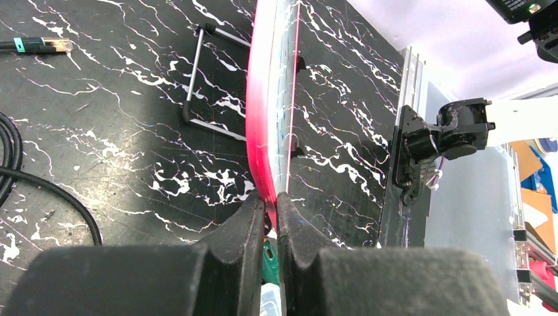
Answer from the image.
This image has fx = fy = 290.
**Question:** Check: pixel 199,214 nearer than 7.9in to camera?
**Answer:** no

**Question:** does pixel 129,176 sit further than 20in away from the lens
**Answer:** no

**Question:** Depth check: which is nearer the camera, pixel 469,58 or pixel 447,148?
**Answer:** Closer: pixel 447,148

**Question:** Please determine whether pixel 34,106 is closer to the camera than pixel 264,130.
**Answer:** no

